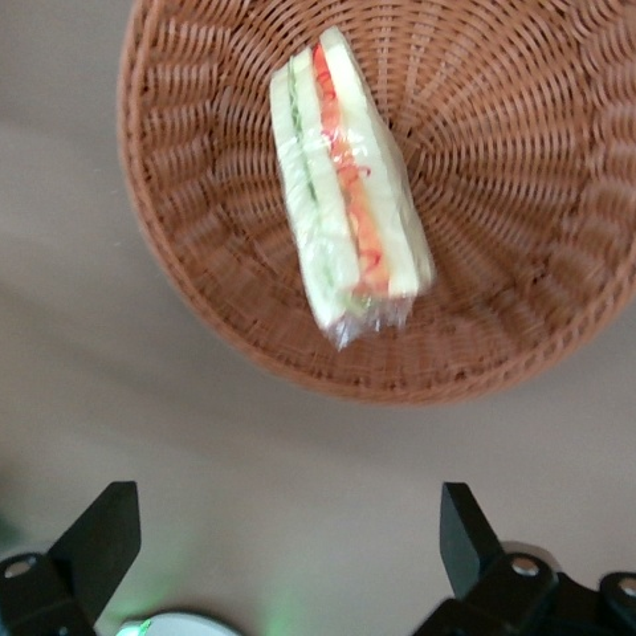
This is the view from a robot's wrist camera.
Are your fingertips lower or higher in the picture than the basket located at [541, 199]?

lower

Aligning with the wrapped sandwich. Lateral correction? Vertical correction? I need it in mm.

right by 20 mm and up by 102 mm

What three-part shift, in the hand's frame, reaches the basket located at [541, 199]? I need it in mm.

right by 135 mm, up by 102 mm and forward by 154 mm

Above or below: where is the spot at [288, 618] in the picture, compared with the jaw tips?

below

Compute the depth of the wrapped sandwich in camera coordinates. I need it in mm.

roughly 232 mm

